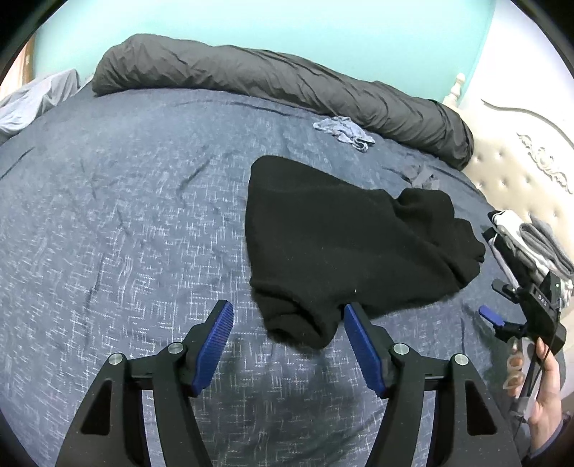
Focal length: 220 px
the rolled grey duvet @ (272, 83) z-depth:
61.8 cm
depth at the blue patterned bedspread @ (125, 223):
19.8 cm
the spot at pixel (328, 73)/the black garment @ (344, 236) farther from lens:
the spot at pixel (328, 73)
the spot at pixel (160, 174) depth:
26.7 cm
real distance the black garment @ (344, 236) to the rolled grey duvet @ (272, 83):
68.6 cm
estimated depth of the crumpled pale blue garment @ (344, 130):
60.5 cm
